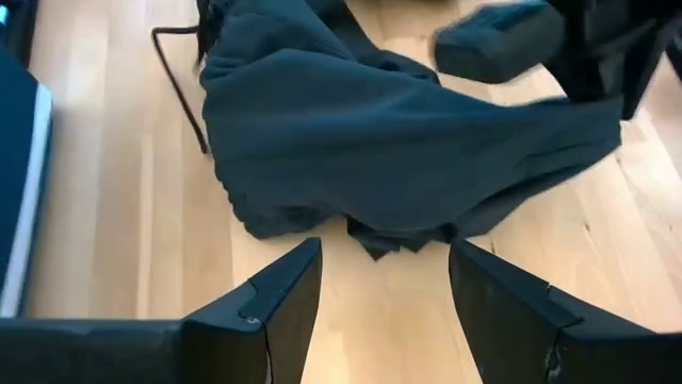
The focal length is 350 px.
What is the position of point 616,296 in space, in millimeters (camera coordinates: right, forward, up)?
(230, 288, -85)

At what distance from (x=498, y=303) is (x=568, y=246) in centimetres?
28.4

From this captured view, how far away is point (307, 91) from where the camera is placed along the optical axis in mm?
230

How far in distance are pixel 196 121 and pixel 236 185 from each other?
14.7 cm

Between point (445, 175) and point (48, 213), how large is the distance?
0.39m

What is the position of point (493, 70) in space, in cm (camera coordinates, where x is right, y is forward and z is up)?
(6.4, 14.7, 5.3)

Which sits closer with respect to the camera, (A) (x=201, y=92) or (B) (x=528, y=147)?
(B) (x=528, y=147)

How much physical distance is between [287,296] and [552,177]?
20.8cm

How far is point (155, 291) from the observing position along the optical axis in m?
0.32

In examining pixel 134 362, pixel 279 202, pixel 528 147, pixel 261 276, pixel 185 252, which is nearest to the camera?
pixel 134 362

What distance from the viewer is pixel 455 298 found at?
0.321 ft

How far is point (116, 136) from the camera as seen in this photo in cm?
37.3

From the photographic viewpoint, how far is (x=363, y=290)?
0.30 meters

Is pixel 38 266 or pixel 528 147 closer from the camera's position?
pixel 528 147

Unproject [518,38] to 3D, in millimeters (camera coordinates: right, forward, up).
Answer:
(71, 138, 63)

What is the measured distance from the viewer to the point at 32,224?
32.8 centimetres

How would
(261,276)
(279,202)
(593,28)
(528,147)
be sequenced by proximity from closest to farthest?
(261,276) → (593,28) → (528,147) → (279,202)

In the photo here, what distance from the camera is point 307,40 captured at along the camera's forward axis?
238 millimetres

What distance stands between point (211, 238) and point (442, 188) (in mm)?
225

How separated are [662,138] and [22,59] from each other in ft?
2.29

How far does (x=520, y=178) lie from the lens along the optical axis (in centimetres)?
21.5

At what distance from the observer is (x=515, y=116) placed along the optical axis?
0.19m

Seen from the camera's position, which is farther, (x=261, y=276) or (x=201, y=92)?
(x=201, y=92)
